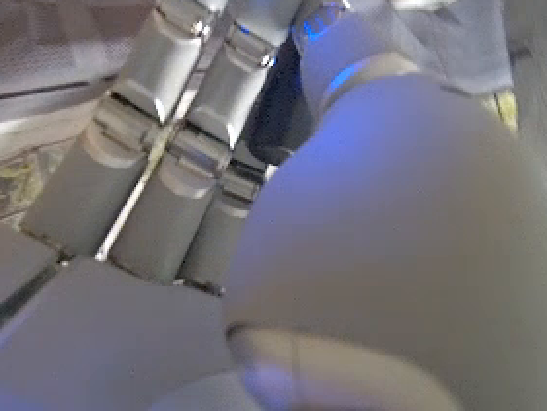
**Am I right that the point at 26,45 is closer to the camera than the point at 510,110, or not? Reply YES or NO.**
YES

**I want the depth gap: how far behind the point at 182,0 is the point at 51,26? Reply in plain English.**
That's about 0.406 m.

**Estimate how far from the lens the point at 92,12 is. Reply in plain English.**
Estimated at 0.554 m.

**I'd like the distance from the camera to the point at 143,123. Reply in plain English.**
About 0.105 m.

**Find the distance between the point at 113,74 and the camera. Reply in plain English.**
About 0.542 m from the camera.

